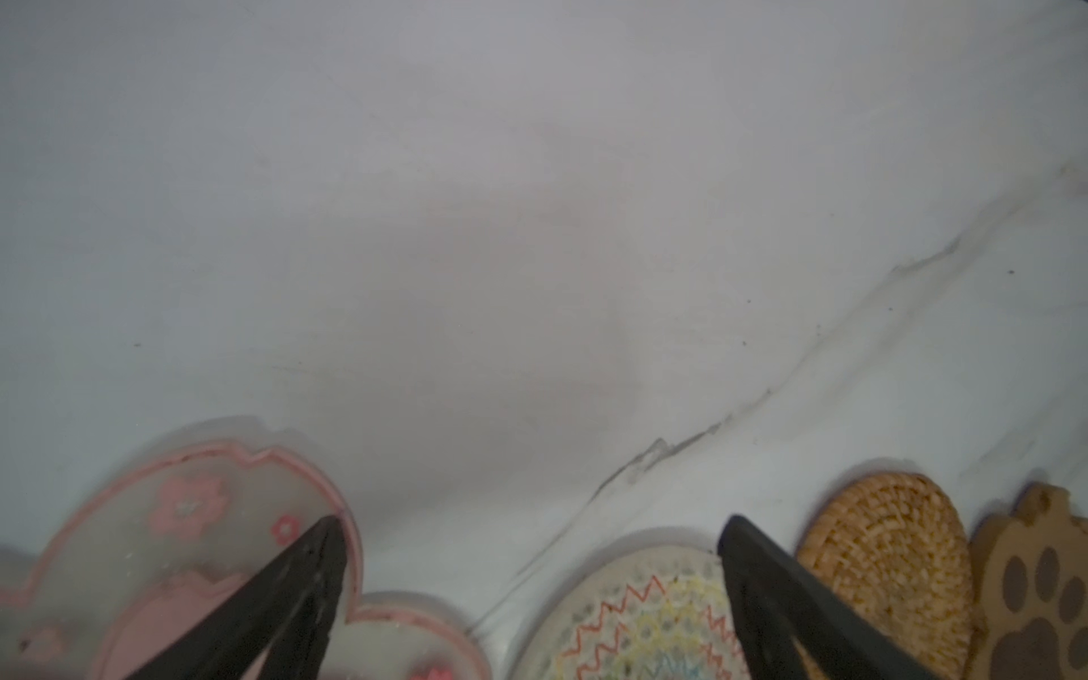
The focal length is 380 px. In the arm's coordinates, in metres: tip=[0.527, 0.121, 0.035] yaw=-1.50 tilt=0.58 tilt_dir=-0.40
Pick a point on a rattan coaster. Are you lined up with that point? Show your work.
Rattan coaster: at (882, 548)
Where the gripper would land: (506, 505)
Error right in the image: about 0.154 m
Error up in the image: about -0.034 m
Image right, in the arm's axes = (cos(yaw), sin(yaw)) = (cos(-1.50), sin(-1.50)) = (0.071, -0.997)
Image up, in the arm's axes = (-sin(yaw), cos(yaw)) = (0.997, 0.071)
Move = error right * image right + error up * image up = 0.154 * (0.071, -0.997) + (-0.034) * (0.997, 0.071) = (-0.023, -0.156) m
Target = tip + move = (0.527, 0.121) + (-0.023, -0.156) = (0.504, -0.035) m
Length of the move = sqrt((-0.023)^2 + (-0.156)^2) = 0.158 m
Lined up (within 0.02 m)? 0.158 >= 0.02, so no
